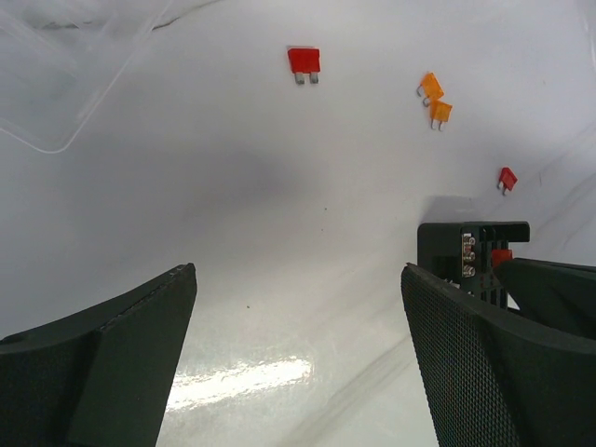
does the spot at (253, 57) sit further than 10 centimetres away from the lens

yes

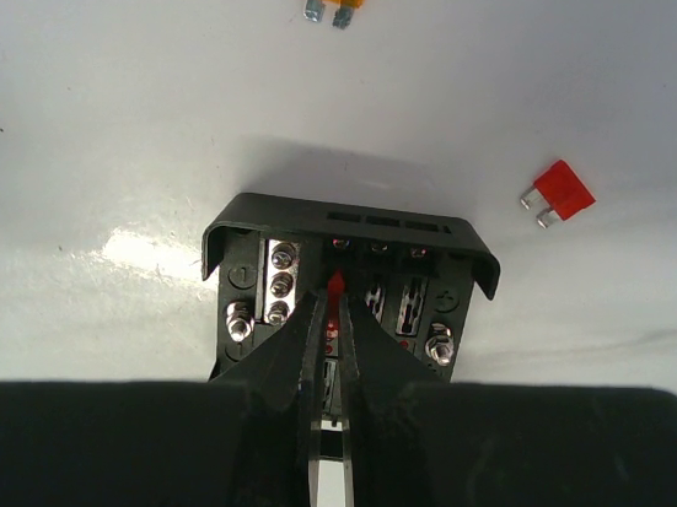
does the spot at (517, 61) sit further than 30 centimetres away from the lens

no

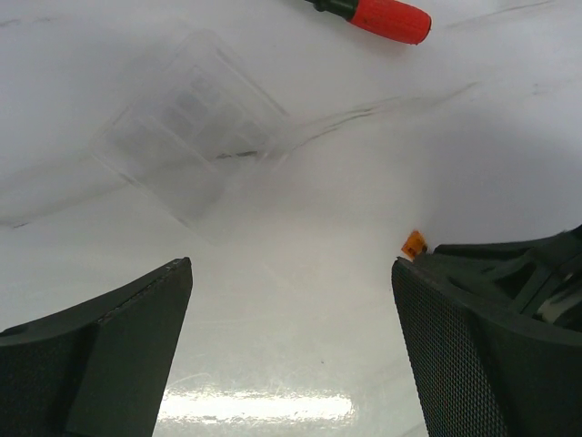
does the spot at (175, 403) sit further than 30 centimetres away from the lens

no

